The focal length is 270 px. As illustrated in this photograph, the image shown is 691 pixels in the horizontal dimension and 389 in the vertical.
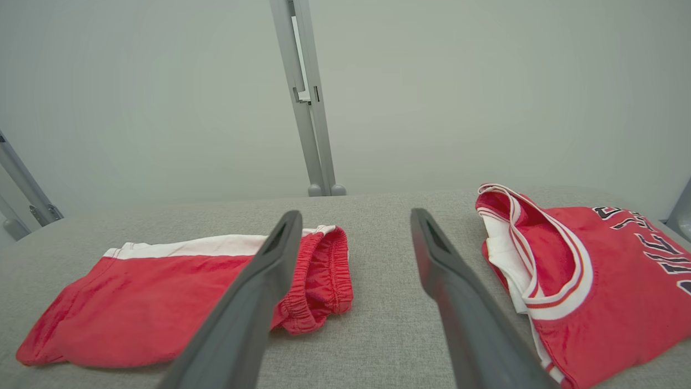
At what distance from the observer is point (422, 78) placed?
1.956 ft

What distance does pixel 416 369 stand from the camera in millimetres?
206

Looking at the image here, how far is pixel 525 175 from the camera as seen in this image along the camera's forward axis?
0.680m

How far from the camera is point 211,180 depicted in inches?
32.20

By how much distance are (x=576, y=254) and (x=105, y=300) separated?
18.12 inches

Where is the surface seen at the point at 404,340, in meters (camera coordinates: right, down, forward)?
(0.049, 0.121, 0.226)

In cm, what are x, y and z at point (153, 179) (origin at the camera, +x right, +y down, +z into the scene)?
(-59.7, -4.7, 84.1)

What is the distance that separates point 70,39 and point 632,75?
1307 mm

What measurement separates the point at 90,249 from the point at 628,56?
1.032 metres

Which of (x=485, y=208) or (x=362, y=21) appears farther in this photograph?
(x=362, y=21)

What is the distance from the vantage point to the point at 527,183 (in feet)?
2.253

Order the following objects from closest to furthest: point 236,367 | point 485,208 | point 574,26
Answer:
point 236,367 < point 485,208 < point 574,26

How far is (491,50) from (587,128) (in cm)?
29.2

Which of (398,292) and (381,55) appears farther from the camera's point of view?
(381,55)

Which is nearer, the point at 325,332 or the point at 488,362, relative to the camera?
the point at 488,362

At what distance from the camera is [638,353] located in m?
0.184

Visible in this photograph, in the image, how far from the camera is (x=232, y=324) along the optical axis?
6.2 centimetres

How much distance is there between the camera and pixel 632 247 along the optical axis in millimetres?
239

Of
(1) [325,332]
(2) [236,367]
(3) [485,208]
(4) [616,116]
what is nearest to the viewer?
(2) [236,367]

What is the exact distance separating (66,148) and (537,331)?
1.218 meters

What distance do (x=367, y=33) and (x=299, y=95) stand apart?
0.682 ft

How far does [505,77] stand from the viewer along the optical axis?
0.575 metres

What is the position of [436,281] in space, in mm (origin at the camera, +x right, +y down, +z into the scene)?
(27, 26, 81)
